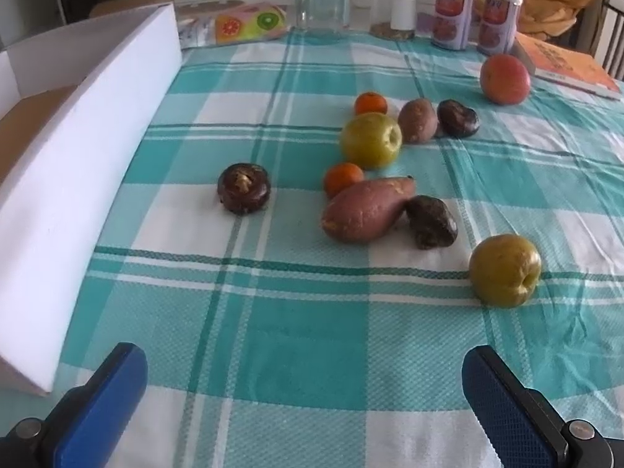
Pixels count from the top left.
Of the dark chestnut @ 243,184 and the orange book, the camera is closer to the dark chestnut.
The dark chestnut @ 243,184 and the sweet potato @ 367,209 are 9.6 centimetres apart.
